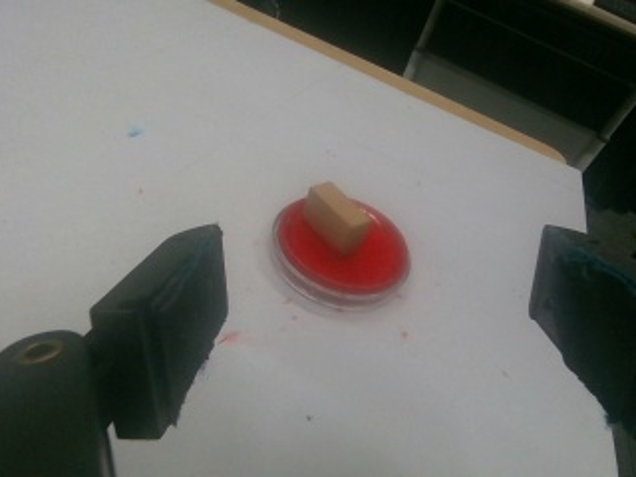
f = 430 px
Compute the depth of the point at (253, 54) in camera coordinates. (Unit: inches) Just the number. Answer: 16.9
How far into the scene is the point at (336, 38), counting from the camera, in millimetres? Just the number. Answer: 1765
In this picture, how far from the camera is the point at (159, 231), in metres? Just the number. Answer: 0.232
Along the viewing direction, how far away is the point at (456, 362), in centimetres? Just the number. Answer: 21.9
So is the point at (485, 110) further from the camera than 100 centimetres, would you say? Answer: yes
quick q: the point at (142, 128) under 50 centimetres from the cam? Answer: yes
